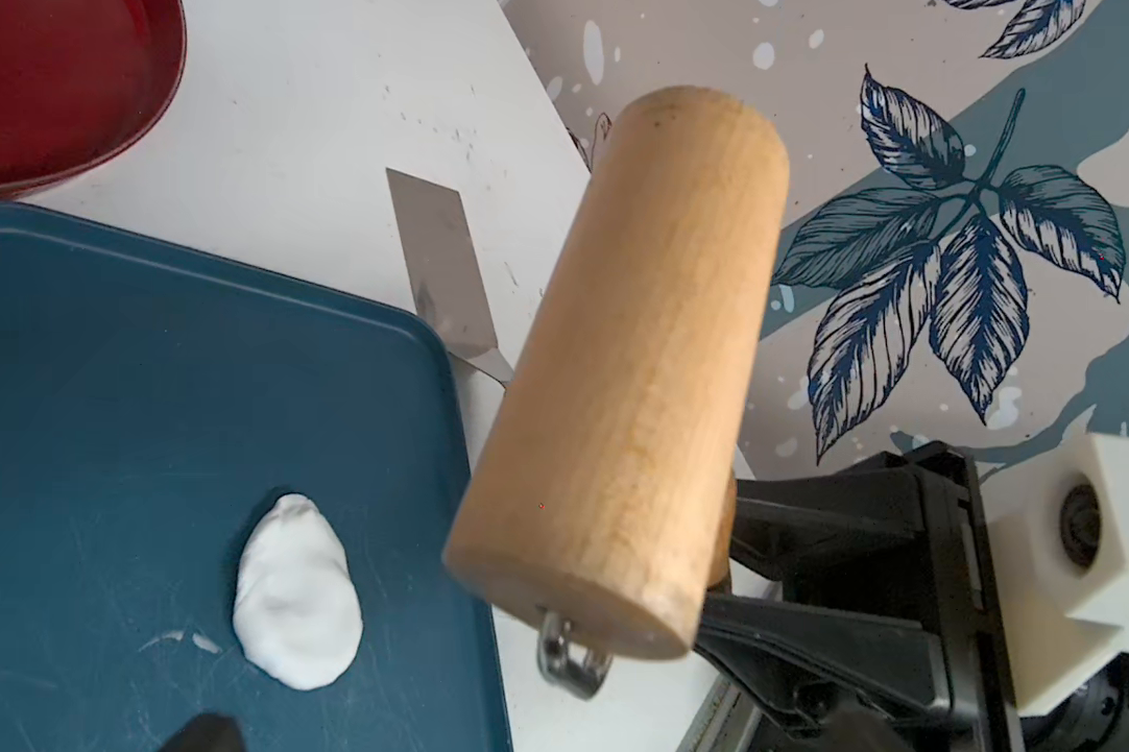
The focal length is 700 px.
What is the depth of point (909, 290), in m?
0.686
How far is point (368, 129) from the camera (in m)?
0.532
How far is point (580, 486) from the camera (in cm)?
10.0
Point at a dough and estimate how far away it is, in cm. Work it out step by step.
Position in the image: (296, 591)
Edge pixels: (233, 611), (350, 577)
Size in the image = √((350 − 233)² + (611 − 577)²) = 122 px
Physical size ≈ 5.1 cm
Distance = focal length × physical size / size in the image = 700 × 5.1 / 122 = 29.3 cm
